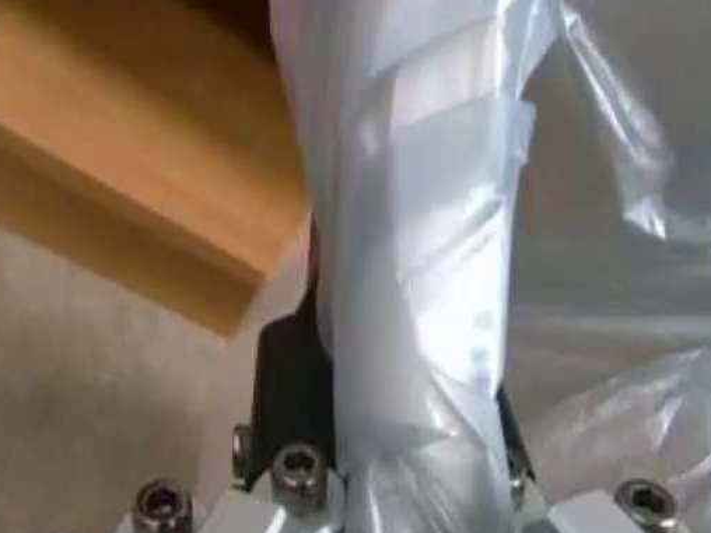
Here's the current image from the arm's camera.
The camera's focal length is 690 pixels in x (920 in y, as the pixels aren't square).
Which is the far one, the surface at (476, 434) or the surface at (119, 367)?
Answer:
The surface at (119, 367).
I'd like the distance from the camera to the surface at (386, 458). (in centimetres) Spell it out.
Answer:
Nine centimetres.
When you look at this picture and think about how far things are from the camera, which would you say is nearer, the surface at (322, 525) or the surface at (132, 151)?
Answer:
The surface at (322, 525).
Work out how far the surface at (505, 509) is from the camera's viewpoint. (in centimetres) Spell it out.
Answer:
Nine centimetres.
